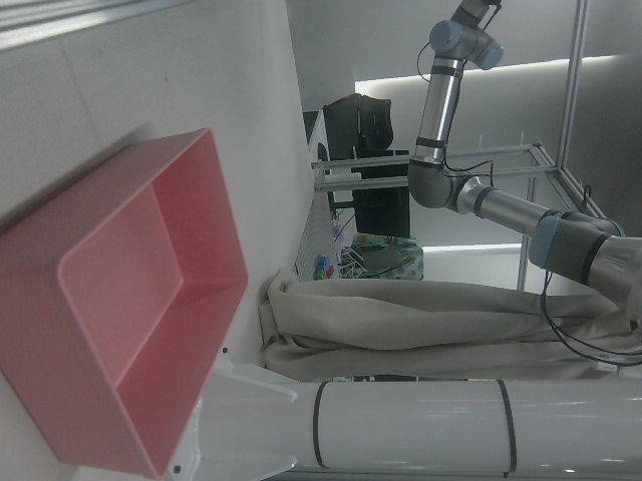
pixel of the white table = (216, 95)
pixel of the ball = No ball in view.
